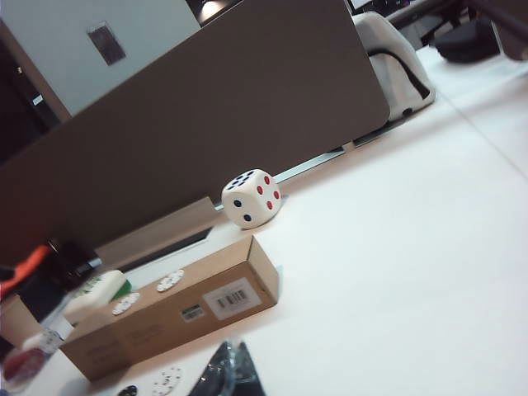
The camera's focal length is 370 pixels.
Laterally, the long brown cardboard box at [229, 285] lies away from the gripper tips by 41 mm left.
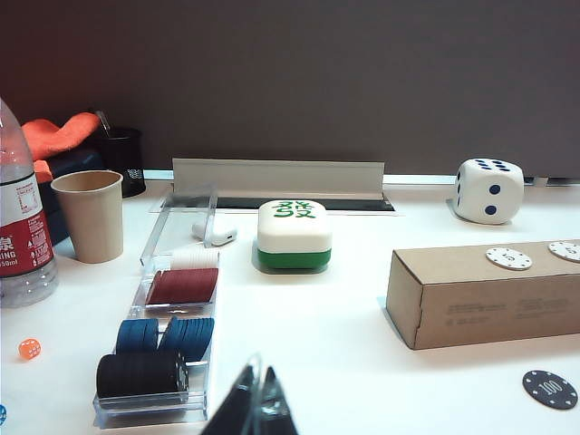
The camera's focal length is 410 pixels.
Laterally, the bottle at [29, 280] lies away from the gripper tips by 254 mm left.
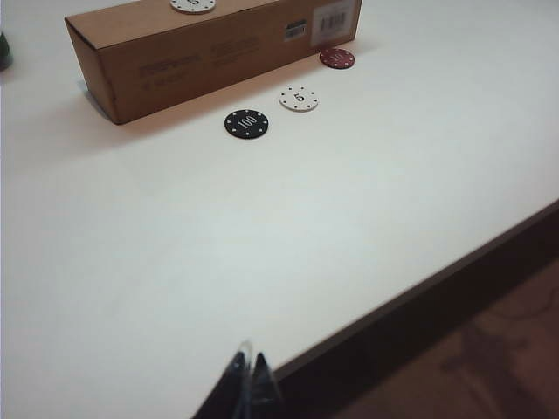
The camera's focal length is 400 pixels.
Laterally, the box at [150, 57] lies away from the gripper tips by 103 mm left.
